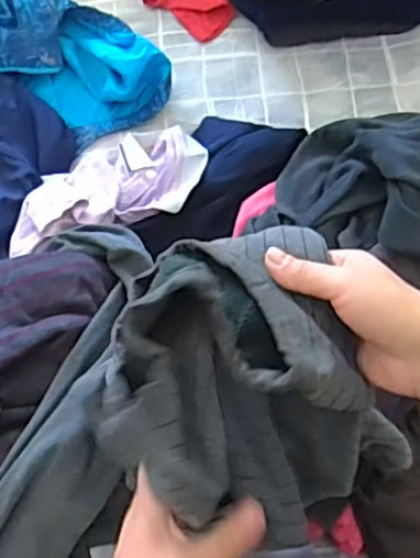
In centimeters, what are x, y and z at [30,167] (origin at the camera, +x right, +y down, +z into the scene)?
(-23.6, -14.7, 90.6)

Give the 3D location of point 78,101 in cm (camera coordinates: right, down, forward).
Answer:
(-19.4, -26.3, 101.2)

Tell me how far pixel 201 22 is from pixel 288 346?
834mm

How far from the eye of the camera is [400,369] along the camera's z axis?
1.227ft

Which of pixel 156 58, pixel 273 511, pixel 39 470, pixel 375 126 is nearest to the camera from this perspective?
pixel 273 511

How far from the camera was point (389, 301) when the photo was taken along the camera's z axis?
36.5cm

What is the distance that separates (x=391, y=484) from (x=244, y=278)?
17.38 inches

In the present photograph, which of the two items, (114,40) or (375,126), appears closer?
(375,126)

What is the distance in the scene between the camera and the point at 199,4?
108.1 centimetres

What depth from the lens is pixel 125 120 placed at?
1007mm

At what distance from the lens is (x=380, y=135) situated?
0.845 metres

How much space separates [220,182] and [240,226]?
2.51 inches

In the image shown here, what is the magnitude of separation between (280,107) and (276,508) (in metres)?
0.744

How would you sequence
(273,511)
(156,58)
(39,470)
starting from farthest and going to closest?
(156,58)
(39,470)
(273,511)

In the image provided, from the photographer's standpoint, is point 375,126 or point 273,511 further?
point 375,126

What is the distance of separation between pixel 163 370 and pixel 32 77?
0.786 m

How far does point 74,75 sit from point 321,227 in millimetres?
449

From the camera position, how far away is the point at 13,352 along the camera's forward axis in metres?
0.712

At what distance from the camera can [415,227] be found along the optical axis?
2.662 ft

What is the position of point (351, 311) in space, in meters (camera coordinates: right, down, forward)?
(0.077, 0.017, 0.376)

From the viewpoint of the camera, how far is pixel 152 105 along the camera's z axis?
1011mm

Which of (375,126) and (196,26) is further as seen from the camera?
(196,26)

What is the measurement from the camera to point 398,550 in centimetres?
74.8
